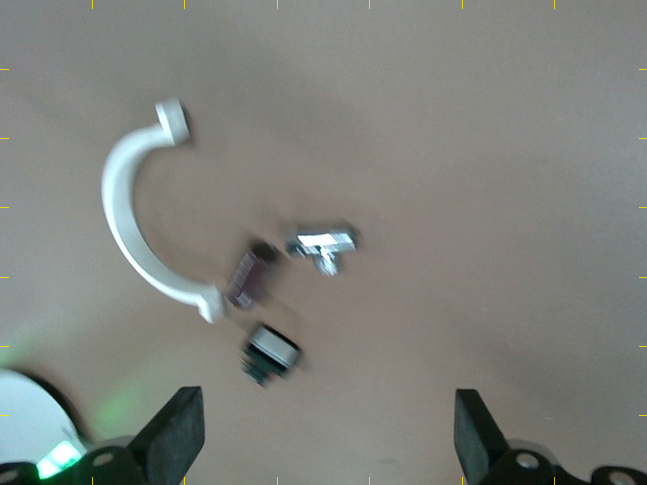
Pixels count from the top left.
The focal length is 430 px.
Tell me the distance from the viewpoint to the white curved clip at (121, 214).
15.9 in

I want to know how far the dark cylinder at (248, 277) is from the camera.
14.9 in

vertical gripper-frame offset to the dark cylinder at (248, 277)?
0.8 in up

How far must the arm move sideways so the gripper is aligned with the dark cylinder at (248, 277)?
3.4 in to the left

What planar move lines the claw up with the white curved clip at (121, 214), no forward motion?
8.4 in to the left; 3.0 in up

